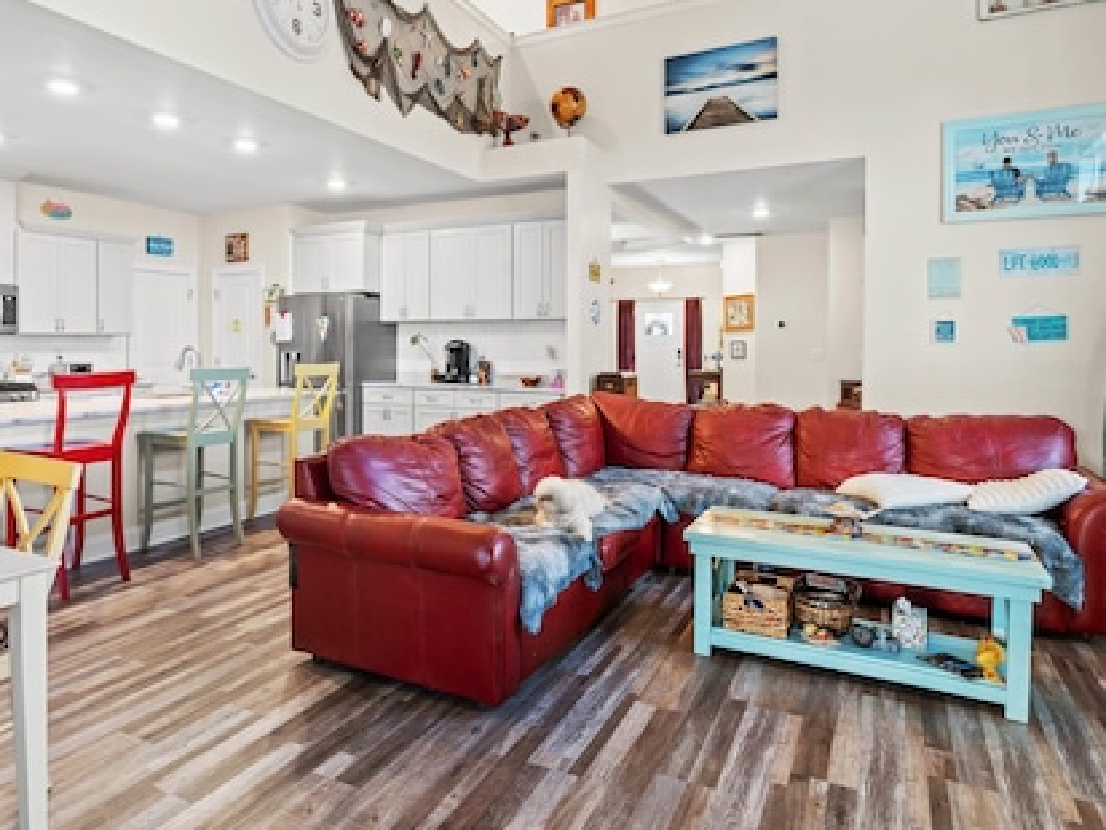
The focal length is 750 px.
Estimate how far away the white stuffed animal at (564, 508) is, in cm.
311.7
